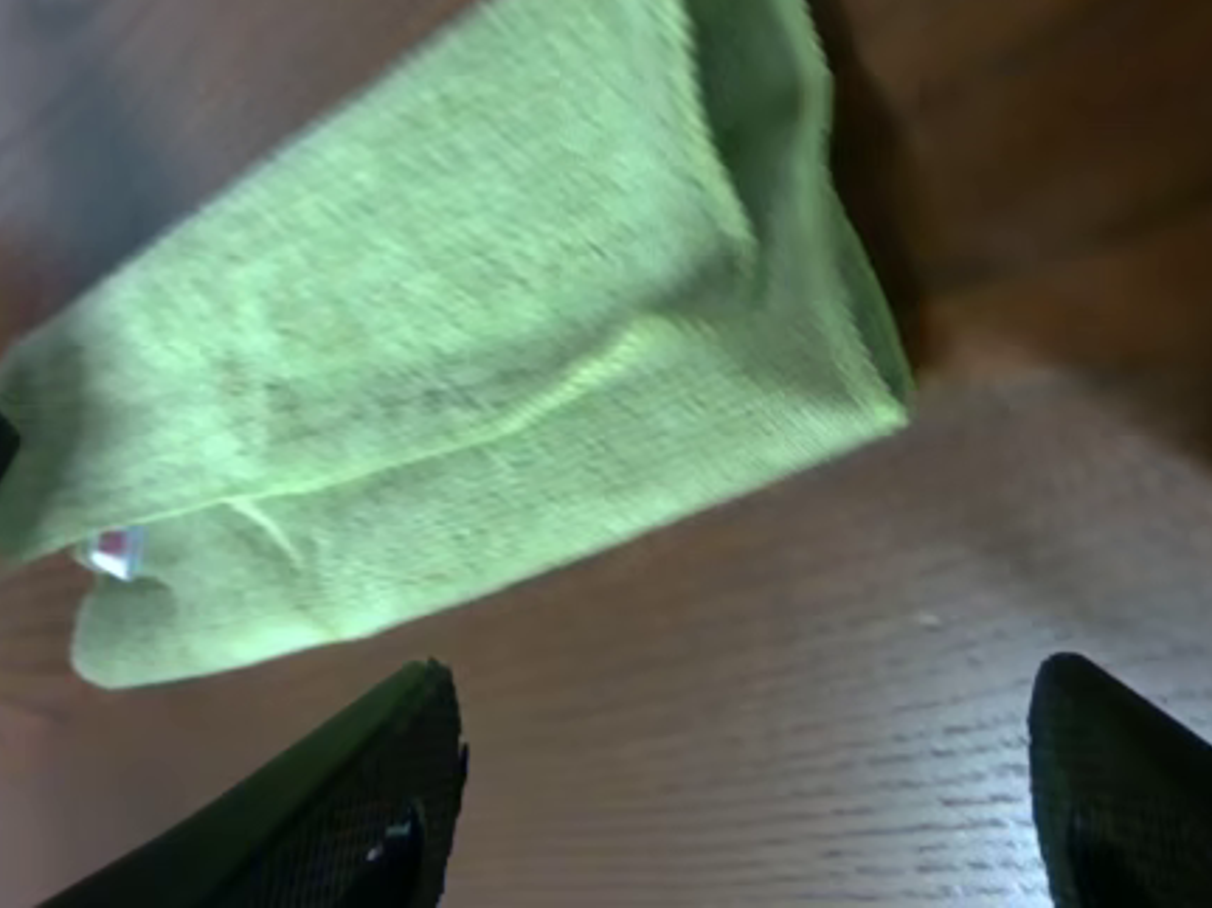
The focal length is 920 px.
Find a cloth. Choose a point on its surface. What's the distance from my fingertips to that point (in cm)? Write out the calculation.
Where the fingertips would meet: pixel (729, 733), depth ≈ 9.5 cm
Cloth: pixel (510, 327), depth ≈ 16.7 cm
Forward = object depth - fingertip depth = 16.7 - 9.5 = 7.2 cm
Right of the fingertips ≈ -4.0 cm
Down from the fingertips ≈ -4.8 cm
Straight-line distance = √(forward² + right² + down²) = √(7.2² + (-4.0)² + (-4.8)²) = 9.5 cm
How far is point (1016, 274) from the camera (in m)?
0.132
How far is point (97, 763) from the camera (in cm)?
34.5
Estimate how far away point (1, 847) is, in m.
0.415
